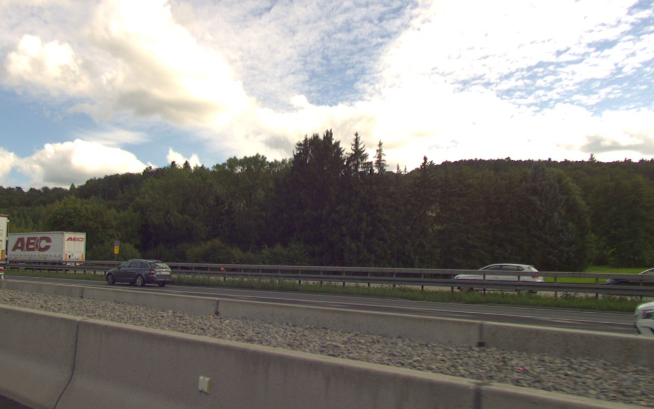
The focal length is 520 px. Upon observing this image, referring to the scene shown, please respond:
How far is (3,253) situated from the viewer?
26910mm

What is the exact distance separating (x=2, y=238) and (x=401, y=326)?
2465 centimetres

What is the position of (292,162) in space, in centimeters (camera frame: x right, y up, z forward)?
(-521, 619, 7888)

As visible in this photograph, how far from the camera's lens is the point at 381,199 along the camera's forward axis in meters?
72.7

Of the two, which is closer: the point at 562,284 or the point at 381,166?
the point at 562,284

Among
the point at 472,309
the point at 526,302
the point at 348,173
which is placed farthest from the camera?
the point at 348,173

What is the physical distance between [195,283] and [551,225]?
63.6 metres

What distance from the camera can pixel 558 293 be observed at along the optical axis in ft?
68.7

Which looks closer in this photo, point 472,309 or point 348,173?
point 472,309

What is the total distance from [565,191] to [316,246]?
38.3m

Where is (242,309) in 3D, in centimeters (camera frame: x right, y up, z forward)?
(-252, -304, 1513)

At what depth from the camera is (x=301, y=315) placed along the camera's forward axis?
1399 centimetres

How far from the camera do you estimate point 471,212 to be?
76.4 m

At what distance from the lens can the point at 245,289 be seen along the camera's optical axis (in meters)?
27.6

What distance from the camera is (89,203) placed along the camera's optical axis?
238 ft

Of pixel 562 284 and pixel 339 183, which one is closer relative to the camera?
pixel 562 284

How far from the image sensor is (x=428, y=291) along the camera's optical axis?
81.7 feet

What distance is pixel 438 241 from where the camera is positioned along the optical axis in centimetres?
7390

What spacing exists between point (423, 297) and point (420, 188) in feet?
174

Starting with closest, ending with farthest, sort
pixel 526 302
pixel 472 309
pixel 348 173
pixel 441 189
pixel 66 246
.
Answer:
pixel 472 309
pixel 526 302
pixel 66 246
pixel 348 173
pixel 441 189

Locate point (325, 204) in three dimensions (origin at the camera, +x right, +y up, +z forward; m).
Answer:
(-0.33, -0.06, 69.34)

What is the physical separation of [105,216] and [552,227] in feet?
203

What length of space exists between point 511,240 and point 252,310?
69284 mm
